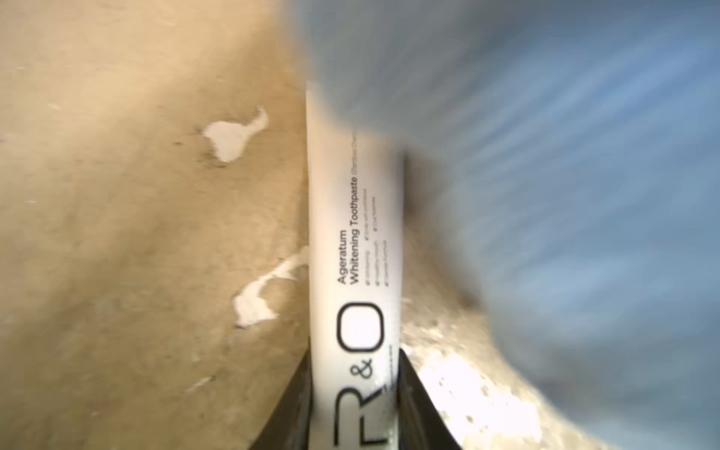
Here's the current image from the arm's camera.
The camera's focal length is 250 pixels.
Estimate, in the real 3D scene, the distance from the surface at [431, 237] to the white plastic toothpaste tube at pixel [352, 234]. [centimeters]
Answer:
Approximately 4.6 cm.
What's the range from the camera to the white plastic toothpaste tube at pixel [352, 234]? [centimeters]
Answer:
Approximately 8.4 cm.
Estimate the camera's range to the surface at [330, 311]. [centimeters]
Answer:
Approximately 7.8 cm.
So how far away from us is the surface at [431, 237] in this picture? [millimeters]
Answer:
Approximately 114 mm.
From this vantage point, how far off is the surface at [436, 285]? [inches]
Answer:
Approximately 4.3 in.
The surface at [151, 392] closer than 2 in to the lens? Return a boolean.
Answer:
False
